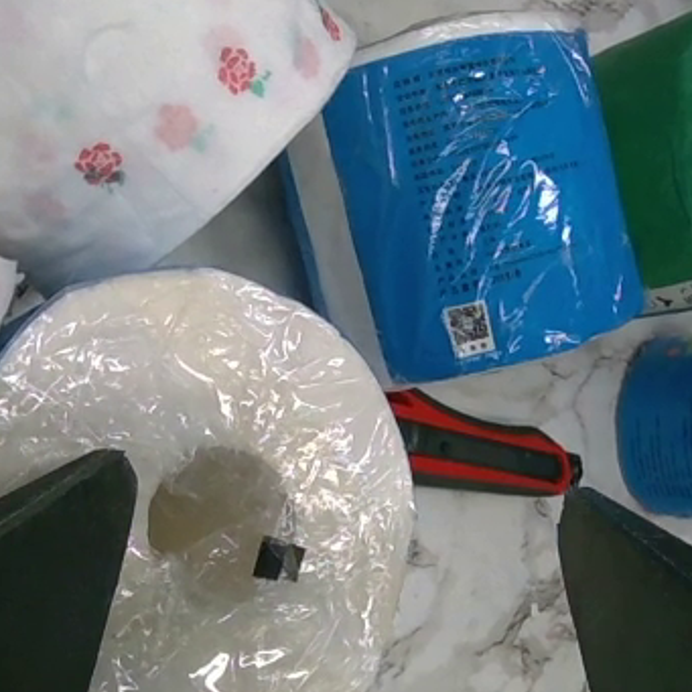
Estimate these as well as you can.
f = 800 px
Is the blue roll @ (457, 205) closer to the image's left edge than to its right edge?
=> No.
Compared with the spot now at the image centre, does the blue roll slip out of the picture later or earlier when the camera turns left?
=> Earlier.
